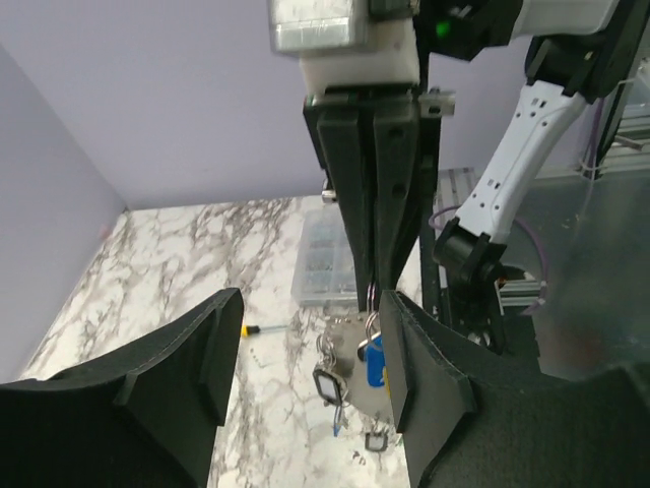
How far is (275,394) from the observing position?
23.08 inches

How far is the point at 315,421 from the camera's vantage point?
550mm

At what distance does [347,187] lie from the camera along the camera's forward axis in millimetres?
220

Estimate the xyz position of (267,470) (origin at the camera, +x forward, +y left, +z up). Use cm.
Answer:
(52.0, 8.0, -29.1)

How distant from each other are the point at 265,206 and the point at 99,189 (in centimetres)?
39.8

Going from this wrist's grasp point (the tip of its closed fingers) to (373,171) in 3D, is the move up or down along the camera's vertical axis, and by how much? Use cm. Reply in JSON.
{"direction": "up", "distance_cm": 6.1}

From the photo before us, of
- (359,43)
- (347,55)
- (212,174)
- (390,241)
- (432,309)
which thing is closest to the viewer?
(359,43)

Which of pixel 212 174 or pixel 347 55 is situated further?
pixel 212 174

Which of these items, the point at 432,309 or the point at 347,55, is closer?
the point at 347,55

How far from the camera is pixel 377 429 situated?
524 millimetres

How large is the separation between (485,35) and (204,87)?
1.965ft

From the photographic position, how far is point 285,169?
34.00 inches

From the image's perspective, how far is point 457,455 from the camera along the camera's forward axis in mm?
66

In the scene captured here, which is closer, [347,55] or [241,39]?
[347,55]

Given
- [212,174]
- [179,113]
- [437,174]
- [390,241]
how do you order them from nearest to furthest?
[390,241], [437,174], [179,113], [212,174]

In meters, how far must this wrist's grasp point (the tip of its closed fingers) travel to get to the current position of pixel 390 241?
0.089

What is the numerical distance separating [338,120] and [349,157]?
0.065ft

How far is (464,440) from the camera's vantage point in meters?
0.062

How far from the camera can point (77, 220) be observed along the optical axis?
856mm

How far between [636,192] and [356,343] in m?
0.712

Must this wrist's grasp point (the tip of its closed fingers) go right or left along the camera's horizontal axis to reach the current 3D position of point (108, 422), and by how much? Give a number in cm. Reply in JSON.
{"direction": "left", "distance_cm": 2.6}

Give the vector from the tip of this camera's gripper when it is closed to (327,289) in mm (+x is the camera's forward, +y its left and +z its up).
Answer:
(517, -5, -48)

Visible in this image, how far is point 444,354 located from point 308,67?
0.548ft

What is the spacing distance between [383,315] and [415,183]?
0.109 metres

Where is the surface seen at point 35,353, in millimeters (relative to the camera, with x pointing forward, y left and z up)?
(737, 550, -195)

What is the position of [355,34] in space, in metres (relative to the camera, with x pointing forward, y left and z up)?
(0.159, -0.011, 0.086)

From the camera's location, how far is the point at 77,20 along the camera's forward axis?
2.214 ft
